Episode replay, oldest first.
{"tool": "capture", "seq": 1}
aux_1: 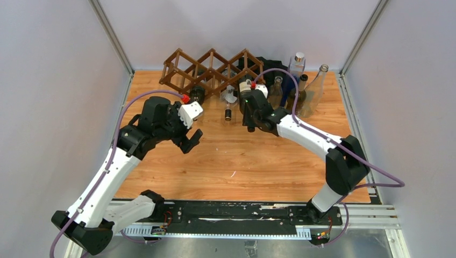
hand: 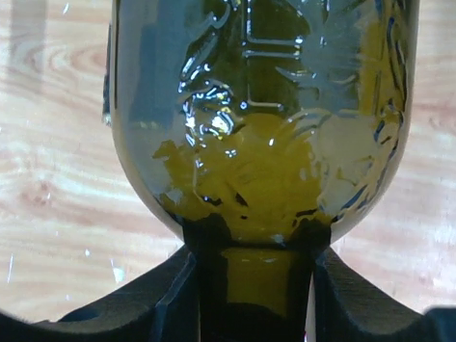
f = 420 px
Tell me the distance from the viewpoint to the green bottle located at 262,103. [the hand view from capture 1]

4 in, roughly.

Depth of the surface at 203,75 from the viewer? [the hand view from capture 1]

Maybe 4 in.

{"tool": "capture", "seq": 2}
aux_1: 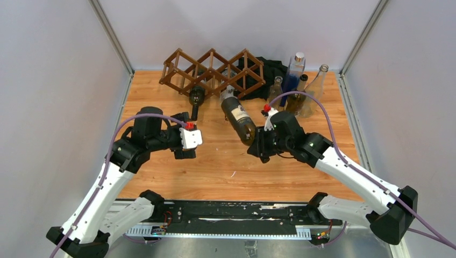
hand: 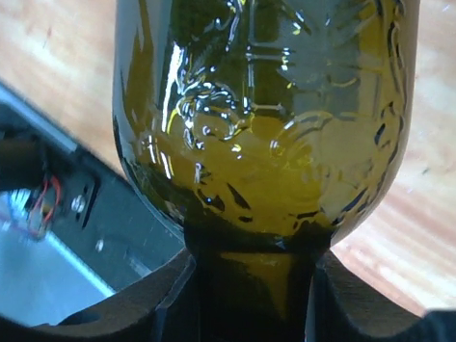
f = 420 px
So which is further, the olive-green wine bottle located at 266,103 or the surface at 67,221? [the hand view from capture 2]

The surface at 67,221 lies farther out.

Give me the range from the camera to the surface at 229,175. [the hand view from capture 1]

Approximately 4 in.

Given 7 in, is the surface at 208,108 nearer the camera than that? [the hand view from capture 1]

yes

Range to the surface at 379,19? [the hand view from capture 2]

About 4 in from the camera.

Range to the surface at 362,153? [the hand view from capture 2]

About 4 in.

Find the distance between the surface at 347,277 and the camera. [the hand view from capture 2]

About 4 in from the camera.

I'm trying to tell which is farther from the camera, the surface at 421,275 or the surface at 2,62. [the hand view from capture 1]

The surface at 2,62 is the farther one.

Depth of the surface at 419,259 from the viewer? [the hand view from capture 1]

Roughly 10 in.

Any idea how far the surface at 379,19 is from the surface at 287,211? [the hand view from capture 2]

About 2 in.

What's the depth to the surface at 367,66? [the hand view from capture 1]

Close to 4 in.

